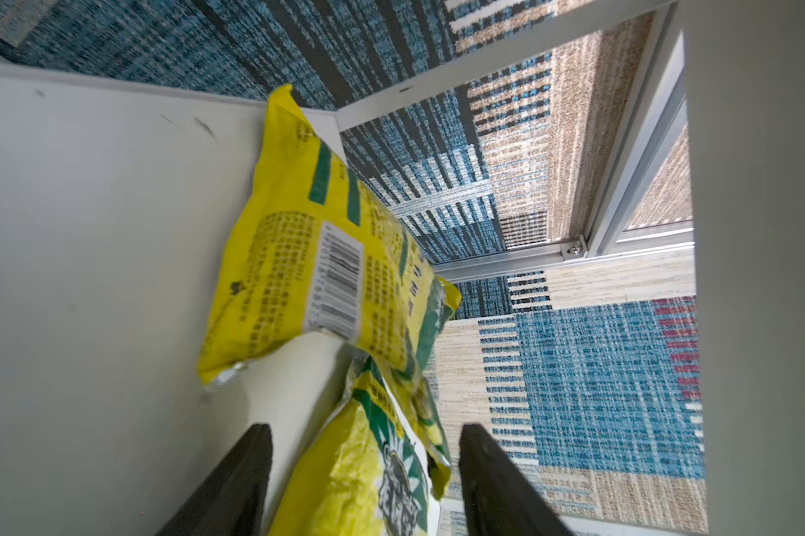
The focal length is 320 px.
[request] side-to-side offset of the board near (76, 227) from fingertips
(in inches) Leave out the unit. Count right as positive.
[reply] -2.5
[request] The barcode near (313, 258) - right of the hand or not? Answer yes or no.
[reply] no
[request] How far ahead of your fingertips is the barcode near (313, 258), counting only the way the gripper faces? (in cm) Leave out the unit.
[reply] 2.0
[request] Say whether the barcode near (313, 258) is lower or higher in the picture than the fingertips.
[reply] higher
